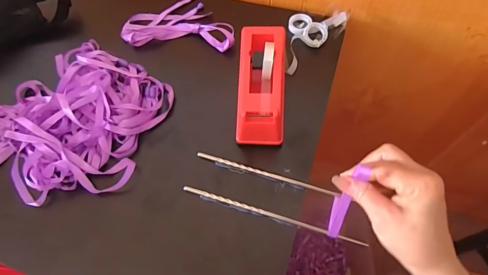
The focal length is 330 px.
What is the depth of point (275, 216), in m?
0.40
